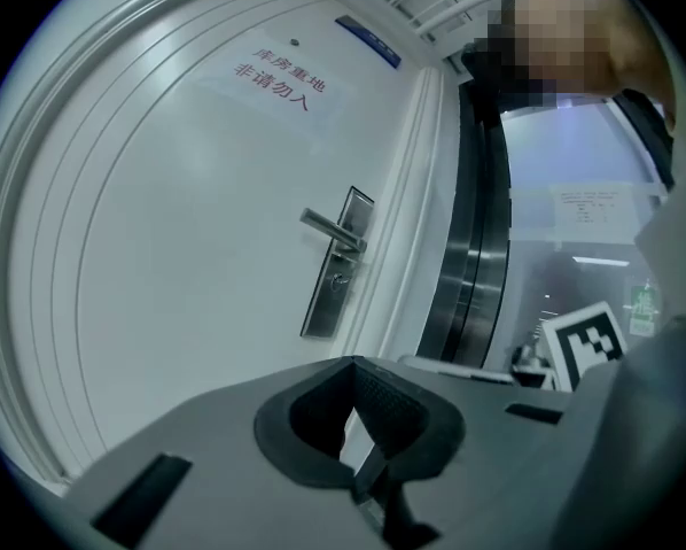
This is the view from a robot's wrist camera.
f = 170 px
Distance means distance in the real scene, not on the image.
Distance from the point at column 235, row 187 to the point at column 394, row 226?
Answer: 32.8 cm
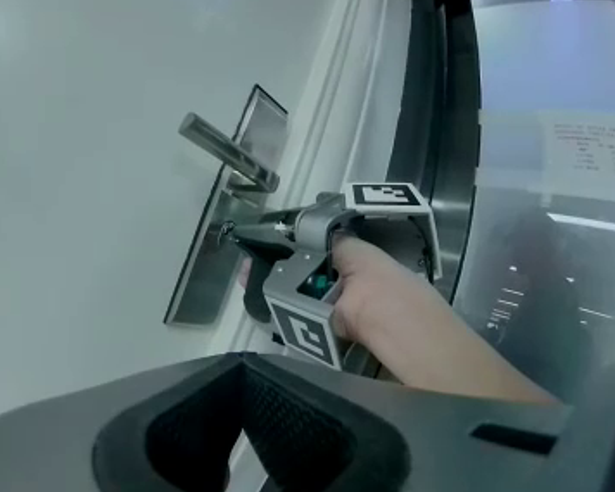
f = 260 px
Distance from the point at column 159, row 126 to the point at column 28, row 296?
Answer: 21.6 cm
